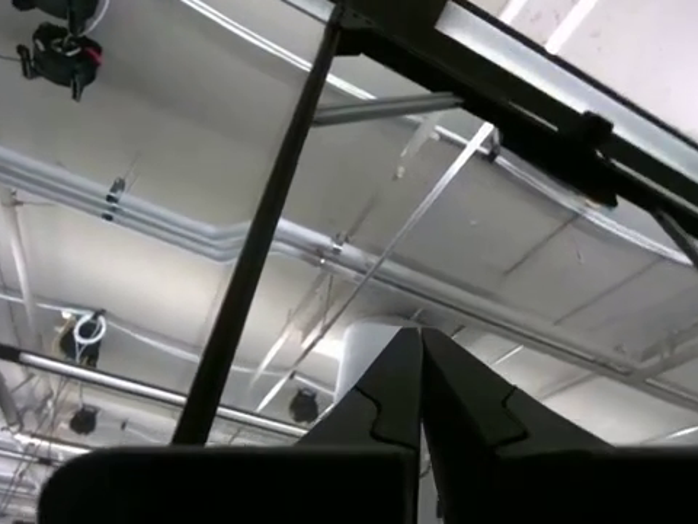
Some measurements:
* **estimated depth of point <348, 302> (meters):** 3.1
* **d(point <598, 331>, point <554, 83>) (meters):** 2.6
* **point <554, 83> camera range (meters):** 1.2
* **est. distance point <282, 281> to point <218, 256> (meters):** 0.6
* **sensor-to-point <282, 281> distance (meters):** 3.4
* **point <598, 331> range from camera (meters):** 3.3
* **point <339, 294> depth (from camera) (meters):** 3.3
